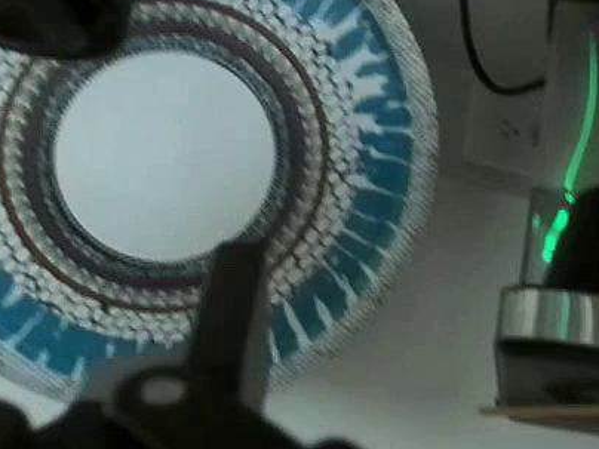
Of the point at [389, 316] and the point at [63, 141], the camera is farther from the point at [389, 316].
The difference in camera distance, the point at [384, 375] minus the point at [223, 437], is 34.3 inches.
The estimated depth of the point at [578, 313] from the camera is 21.7 inches.
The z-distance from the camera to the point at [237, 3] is 32.2 inches.
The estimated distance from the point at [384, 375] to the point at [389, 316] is 2.1 inches.
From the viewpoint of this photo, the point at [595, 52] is 28.3 inches away.
